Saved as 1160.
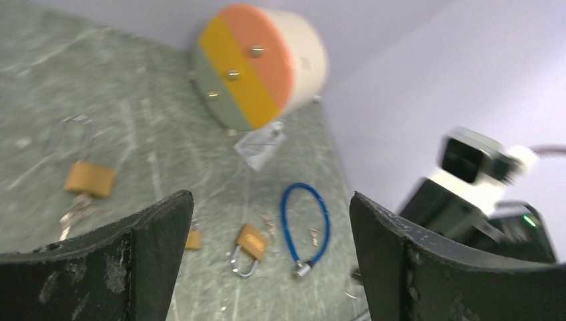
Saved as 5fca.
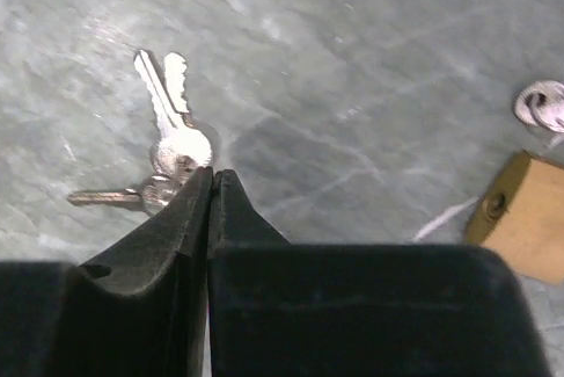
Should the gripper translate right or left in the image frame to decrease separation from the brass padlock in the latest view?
Right.
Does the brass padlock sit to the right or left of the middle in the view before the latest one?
Left.
